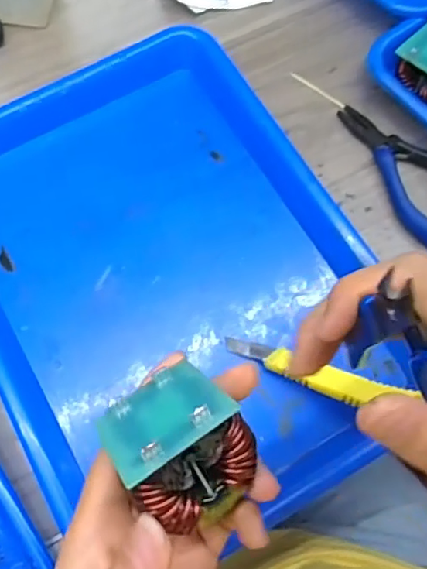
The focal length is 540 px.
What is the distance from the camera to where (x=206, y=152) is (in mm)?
409

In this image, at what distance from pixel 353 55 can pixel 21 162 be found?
27.7cm

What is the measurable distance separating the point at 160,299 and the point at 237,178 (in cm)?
10.7

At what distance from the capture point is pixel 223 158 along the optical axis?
1.334 feet

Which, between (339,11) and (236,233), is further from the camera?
(339,11)

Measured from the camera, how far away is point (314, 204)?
379 mm

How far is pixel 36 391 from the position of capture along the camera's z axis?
34.2 cm

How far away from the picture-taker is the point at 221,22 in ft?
1.473

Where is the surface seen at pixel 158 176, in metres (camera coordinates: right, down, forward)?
(-0.042, -0.081, 0.404)

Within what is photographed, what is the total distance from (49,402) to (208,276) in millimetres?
136

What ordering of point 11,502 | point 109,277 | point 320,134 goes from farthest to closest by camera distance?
point 320,134 > point 109,277 > point 11,502

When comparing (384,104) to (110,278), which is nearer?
(110,278)

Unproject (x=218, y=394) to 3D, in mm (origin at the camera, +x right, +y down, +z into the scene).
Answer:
(1, 38, 190)

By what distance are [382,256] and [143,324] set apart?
0.176m

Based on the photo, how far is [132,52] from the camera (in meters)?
0.409

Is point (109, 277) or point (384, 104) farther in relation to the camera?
point (384, 104)

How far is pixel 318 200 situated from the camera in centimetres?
37.7

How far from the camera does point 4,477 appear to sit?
0.309 m

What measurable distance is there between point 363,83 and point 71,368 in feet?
1.021

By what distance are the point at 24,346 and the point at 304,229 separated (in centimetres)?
20.9

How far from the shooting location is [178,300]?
38.1 cm

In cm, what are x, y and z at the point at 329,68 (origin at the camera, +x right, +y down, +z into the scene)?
(9.2, -17.4, 44.1)

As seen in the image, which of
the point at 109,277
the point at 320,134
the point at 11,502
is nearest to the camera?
the point at 11,502
